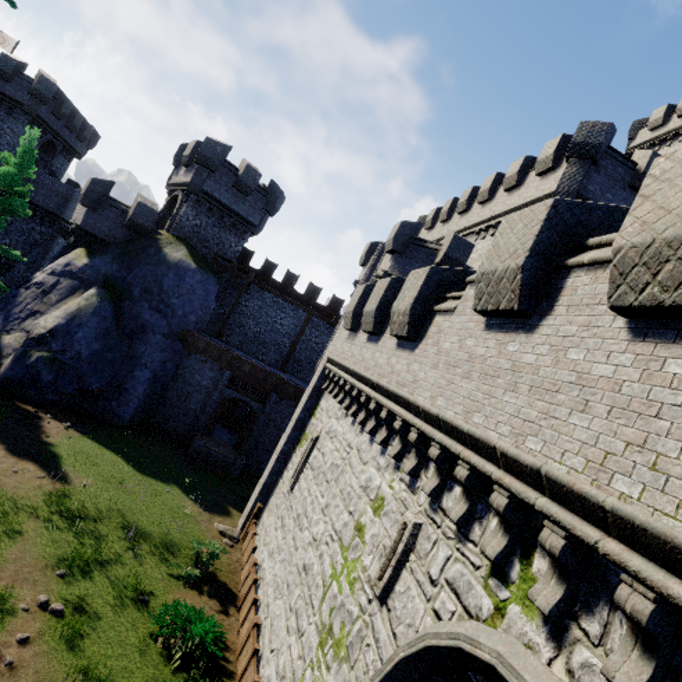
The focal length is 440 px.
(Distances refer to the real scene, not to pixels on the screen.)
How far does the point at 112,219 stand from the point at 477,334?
84.2 feet

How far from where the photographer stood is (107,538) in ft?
46.6

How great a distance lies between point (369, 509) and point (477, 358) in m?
4.40

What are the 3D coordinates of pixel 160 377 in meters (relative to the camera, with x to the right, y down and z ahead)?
(-10.32, 2.02, 24.75)

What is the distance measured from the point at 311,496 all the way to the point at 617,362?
10766mm

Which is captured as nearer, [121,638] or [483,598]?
[483,598]

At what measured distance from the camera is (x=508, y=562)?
578 centimetres

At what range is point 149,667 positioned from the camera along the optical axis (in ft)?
35.2

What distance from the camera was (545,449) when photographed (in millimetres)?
5352

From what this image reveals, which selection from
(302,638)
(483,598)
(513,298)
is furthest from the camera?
(302,638)

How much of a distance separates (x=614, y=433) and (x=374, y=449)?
706cm

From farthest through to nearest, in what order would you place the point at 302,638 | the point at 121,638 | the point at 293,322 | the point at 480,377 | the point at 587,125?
the point at 293,322, the point at 587,125, the point at 121,638, the point at 302,638, the point at 480,377

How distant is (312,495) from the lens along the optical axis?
45.6ft

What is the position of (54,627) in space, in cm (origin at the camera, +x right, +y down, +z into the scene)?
(-665, 659, 1031)

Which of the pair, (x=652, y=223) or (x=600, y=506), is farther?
(x=652, y=223)

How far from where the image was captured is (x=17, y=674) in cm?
889

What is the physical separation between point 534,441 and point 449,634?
102 inches

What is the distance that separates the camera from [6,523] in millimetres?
12441

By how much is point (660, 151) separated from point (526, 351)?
40216mm

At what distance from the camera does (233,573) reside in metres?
16.1

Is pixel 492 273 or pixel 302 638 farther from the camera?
pixel 302 638

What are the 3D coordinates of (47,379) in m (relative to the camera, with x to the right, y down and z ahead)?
(-14.16, 1.80, 20.66)

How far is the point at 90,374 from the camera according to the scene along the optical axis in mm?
21754
